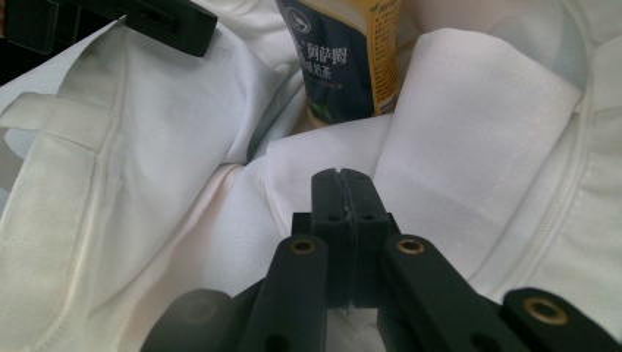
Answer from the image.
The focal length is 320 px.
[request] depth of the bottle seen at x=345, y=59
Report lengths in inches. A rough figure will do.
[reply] 6 inches
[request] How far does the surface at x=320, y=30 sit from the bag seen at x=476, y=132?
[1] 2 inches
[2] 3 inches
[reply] 2
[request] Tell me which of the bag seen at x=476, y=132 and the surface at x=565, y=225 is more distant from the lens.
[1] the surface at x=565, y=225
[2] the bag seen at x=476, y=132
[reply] 2
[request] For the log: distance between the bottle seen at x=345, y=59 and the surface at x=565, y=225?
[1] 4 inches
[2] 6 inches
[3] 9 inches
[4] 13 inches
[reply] 1
